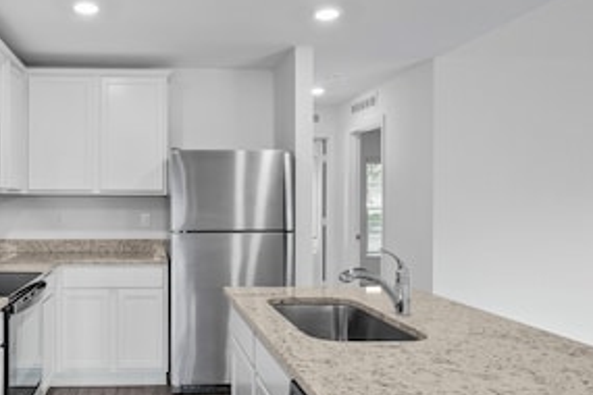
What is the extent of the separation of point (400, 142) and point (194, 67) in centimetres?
213

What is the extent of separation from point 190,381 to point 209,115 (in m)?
2.28

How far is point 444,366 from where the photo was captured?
4.69 ft

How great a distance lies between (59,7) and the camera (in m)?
3.05

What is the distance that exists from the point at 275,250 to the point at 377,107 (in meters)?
2.64

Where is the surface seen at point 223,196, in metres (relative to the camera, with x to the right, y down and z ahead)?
(-0.55, 0.00, 3.94)

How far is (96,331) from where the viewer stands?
3.76 meters

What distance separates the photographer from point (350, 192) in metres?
6.84

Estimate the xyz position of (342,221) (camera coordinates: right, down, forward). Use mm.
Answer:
(484, 310, 6943)

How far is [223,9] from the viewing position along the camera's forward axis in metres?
3.33

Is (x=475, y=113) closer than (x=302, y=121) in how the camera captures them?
No

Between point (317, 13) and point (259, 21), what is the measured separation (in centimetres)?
37

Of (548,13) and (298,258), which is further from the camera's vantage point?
(548,13)

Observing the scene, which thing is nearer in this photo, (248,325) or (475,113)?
(248,325)

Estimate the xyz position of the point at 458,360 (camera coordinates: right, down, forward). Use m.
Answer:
(0.40, 0.42, 1.49)

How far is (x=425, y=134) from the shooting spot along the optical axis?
16.9ft

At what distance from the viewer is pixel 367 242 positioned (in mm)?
6635

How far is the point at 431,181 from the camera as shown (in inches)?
197

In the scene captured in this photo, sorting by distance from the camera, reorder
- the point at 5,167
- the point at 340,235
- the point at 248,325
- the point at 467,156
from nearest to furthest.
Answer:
the point at 248,325 < the point at 5,167 < the point at 467,156 < the point at 340,235

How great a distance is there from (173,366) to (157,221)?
1.30 metres

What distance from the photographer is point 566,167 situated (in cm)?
518

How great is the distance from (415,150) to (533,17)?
4.54 ft

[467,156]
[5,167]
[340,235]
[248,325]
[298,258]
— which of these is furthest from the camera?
[340,235]
